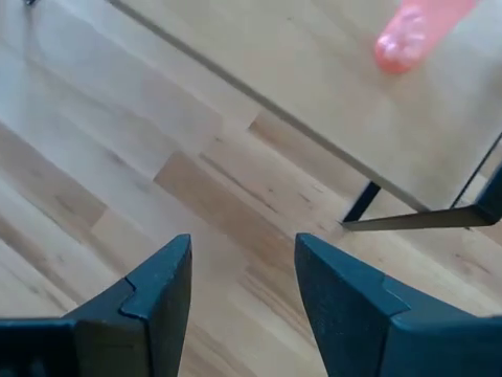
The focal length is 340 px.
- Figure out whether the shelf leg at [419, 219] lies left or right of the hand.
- right
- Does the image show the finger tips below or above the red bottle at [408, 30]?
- below
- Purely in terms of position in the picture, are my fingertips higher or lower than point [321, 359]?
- higher
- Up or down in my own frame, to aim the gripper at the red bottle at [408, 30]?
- up
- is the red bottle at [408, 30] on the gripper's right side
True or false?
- true
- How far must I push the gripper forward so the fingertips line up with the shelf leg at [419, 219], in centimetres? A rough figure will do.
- about 6 cm
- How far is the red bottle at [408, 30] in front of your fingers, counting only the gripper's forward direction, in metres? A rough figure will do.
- about 0.08 m
